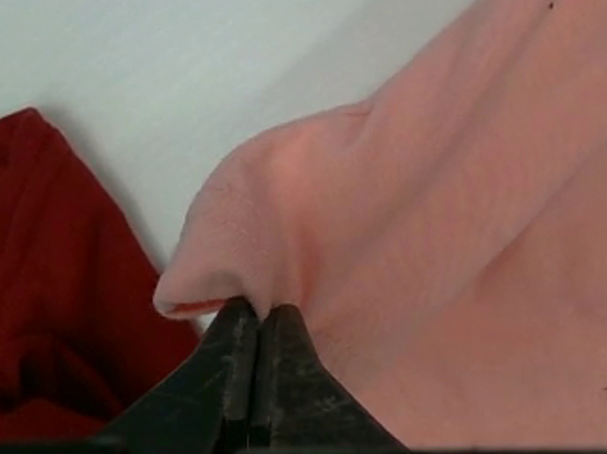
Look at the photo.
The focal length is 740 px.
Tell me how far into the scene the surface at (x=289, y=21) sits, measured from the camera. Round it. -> About 22 centimeters from the camera.
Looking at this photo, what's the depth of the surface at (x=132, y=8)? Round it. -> About 23 centimeters.
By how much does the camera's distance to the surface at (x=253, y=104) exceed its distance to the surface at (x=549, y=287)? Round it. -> Looks like 3 centimeters.
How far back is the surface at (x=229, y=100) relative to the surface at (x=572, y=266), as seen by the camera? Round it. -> Looks like 3 centimeters.
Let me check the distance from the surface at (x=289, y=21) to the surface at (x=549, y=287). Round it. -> Estimated: 11 centimeters.
